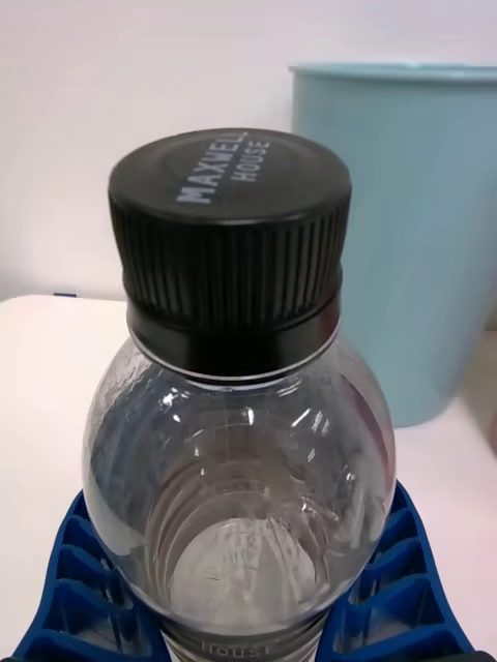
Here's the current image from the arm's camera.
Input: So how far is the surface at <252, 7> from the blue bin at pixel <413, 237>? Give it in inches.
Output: 8.6
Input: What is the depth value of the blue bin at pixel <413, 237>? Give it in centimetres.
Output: 21.3
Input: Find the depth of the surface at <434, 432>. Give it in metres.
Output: 0.300
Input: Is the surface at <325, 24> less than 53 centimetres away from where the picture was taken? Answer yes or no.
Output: yes
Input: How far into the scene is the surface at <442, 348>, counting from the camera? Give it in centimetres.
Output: 25.9
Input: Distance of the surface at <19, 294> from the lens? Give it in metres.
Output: 0.460
